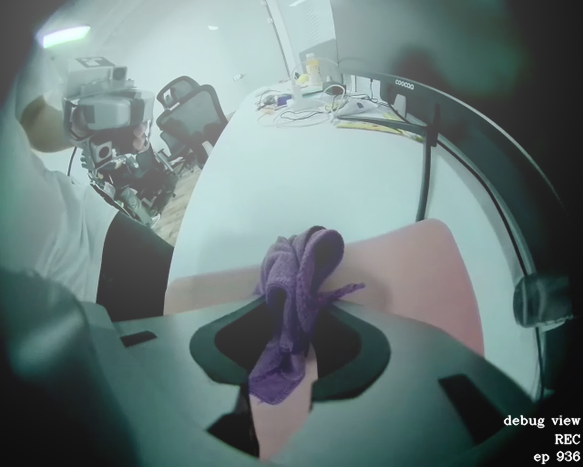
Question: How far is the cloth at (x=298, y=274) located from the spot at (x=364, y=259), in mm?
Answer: 78 millimetres

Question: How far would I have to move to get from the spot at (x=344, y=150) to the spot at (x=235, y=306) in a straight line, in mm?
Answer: 271 millimetres

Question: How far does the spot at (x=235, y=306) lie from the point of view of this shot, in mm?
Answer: 78 millimetres

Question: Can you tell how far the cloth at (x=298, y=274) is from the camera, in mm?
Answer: 91 millimetres

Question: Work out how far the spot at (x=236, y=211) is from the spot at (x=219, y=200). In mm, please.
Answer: 58 millimetres

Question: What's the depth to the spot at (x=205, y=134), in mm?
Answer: 806 millimetres

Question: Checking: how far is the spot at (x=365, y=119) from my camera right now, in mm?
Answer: 241 millimetres

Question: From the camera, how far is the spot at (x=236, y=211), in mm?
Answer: 206 millimetres

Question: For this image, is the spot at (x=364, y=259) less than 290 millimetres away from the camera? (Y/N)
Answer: Y

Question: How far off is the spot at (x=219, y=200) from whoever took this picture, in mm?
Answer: 232 millimetres

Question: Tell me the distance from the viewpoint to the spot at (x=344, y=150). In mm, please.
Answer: 219 millimetres

